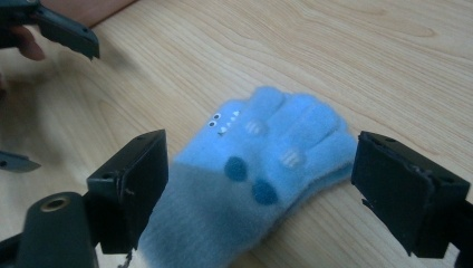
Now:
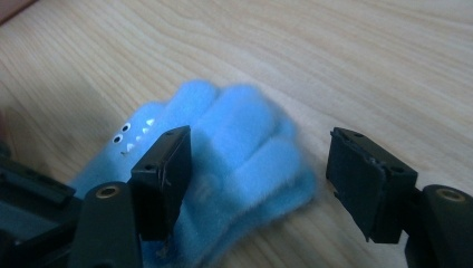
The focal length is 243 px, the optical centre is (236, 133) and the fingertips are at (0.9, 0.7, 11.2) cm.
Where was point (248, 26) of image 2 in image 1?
[297, 48]
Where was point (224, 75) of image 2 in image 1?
[282, 83]
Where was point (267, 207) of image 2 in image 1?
[329, 178]
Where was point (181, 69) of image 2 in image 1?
[246, 77]
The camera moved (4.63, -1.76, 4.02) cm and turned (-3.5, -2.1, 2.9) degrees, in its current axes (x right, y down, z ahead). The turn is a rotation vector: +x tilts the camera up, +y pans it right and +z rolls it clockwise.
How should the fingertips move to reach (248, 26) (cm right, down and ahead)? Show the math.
In image 1: (297, 48)
Lens distortion: small
Corrected for the turn = (297, 48) rotated by (3.5, 2.1, -2.9) degrees = (303, 27)
Disparity in x = 303 − 248 = 55 px
Pixels from centre = 303 − 236 = 67 px
Depth = (focal length × move right − pixels from centre × move ahead) / disparity = (243 × 4.63 − 67 × 4.02) / 55 = (1125.09 − 269.34) / 55 = 855.75 / 55 = 15.6 cm
Right of the camera = (x − centre x) × depth / focal length = (248 − 236) × 15.6 / 243 = 0.8 cm
Down from the camera = (y − centre y) × depth / focal length = (26 − 133) × 15.6 / 243 = -6.9 cm
Offset = (right, down, depth) − fingertips = (0.8, -6.9, 15.6) − (0.9, 0.7, 11.2) = (-0.1, -7.6, 4.4) cm
Between the fingers? no
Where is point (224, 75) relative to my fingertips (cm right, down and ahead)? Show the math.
In image 1: (282, 83)
Lens distortion: small
Corrected for the turn = (282, 83) rotated by (3.5, 2.1, -2.9) degrees = (289, 64)
Disparity in x = 289 − 224 = 65 px
Pixels from centre = 289 − 236 = 53 px
Depth = (focal length × move right − pixels from centre × move ahead) / disparity = (243 × 4.63 − 53 × 4.02) / 65 = (1125.09 − 213.06) / 65 = 912.03 / 65 = 14.0 cm
Right of the camera = (x − centre x) × depth / focal length = (224 − 236) × 14.0 / 243 = -0.7 cm
Down from the camera = (y − centre y) × depth / focal length = (75 − 133) × 14.0 / 243 = -3.3 cm
Offset = (right, down, depth) − fingertips = (-0.7, -3.3, 14.0) − (0.9, 0.7, 11.2) = (-1.6, -4.0, 2.8) cm
Between the fingers? no
